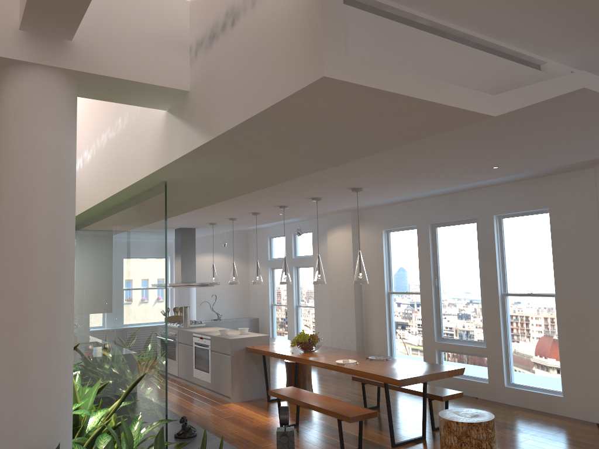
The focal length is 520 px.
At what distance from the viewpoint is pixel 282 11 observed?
188 cm

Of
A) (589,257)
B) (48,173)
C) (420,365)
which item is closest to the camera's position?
(48,173)

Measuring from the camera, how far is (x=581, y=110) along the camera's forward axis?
2951 mm

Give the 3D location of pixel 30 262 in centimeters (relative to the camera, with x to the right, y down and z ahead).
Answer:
(-112, 16, 216)

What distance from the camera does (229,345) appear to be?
6.91m

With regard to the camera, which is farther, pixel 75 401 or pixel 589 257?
pixel 589 257

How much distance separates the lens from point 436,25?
2.22 metres

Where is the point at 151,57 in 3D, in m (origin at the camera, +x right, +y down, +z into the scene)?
(-0.72, -0.81, 2.51)

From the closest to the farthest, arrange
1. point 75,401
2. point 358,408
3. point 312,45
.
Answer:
point 312,45 < point 75,401 < point 358,408

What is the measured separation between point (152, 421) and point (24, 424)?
1.38 metres

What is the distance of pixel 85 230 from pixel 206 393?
10.9ft

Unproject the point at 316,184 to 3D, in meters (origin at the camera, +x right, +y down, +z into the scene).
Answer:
(0.16, -0.39, 5.09)

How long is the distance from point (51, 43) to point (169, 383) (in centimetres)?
690

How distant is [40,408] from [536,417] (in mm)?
5348

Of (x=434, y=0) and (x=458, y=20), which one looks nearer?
(x=434, y=0)

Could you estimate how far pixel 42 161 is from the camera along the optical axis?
222 centimetres

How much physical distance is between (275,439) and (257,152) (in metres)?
3.61

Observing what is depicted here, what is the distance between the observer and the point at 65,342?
2234 millimetres

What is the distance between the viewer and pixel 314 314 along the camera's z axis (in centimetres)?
992

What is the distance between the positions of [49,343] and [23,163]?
2.50 ft

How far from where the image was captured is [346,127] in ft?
7.35

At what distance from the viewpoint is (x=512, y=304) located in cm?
643
